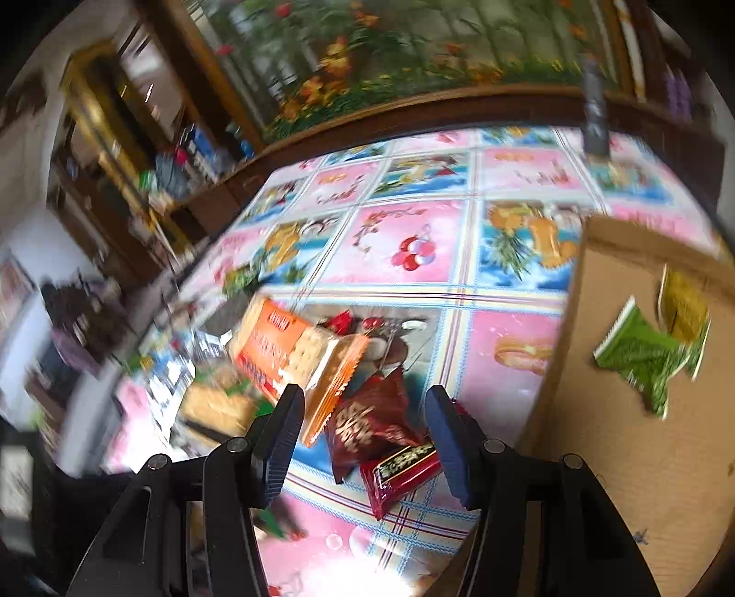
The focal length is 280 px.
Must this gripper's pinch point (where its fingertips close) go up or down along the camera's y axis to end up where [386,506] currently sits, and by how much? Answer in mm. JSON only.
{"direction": "down", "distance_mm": 59}

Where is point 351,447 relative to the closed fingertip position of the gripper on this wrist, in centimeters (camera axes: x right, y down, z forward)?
(-0.7, 2.8, 0.1)

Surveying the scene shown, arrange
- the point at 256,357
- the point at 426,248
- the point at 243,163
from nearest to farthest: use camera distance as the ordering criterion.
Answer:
the point at 256,357, the point at 426,248, the point at 243,163

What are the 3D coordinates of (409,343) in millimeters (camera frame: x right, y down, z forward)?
(31, 18, 187)

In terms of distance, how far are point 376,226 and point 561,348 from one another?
223 mm

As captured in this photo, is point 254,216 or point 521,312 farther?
point 254,216

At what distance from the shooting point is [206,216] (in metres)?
1.45

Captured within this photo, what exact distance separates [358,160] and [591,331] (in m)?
0.45

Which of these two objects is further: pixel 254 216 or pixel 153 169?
pixel 153 169

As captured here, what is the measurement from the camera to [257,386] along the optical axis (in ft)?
0.57

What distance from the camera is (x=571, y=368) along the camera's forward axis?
12.9cm

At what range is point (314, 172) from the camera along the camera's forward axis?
0.48 meters

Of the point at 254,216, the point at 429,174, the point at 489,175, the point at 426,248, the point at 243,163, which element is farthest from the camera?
the point at 243,163

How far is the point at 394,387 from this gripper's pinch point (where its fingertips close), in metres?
0.02

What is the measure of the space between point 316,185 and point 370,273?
285 millimetres

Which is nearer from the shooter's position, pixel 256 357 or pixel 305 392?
pixel 305 392

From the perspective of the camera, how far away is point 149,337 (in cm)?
36.1

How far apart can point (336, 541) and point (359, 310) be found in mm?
166

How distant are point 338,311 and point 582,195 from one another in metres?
0.28

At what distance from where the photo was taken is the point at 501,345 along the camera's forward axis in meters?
0.16

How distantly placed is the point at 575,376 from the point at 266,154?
4.915 ft

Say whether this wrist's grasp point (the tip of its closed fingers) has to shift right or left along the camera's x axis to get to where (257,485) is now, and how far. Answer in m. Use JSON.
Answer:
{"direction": "left", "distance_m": 0.031}

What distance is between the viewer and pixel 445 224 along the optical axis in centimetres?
25.2

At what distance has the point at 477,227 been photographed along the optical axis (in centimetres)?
23.4

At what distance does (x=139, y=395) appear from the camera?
279 millimetres

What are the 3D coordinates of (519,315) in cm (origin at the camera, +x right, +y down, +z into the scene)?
(10.4, -0.1, 16.7)

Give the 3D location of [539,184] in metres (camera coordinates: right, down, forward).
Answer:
(0.196, -0.147, 0.243)
